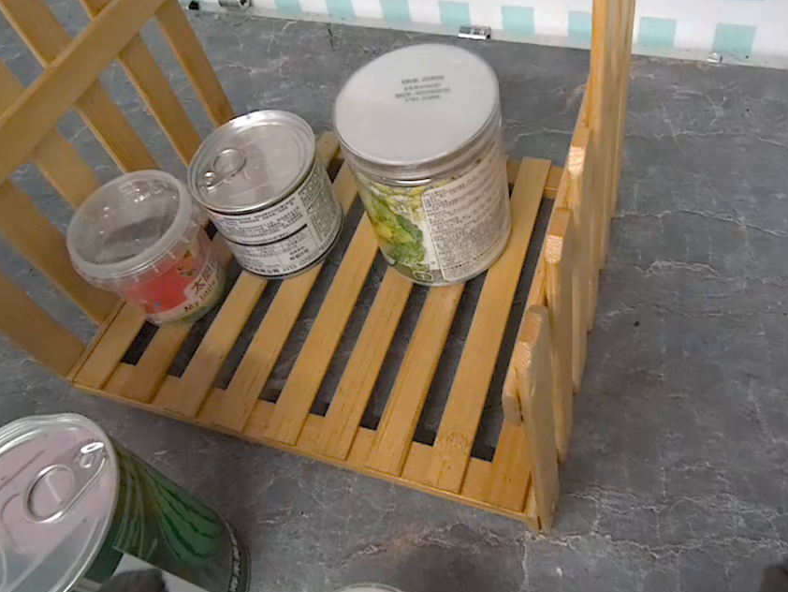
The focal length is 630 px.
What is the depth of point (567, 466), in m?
0.33
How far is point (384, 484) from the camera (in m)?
0.34
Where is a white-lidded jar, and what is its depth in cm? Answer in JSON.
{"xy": [416, 110], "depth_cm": 31.8}
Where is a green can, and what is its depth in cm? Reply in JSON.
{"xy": [49, 512], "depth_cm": 22.6}
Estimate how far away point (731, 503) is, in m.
0.31
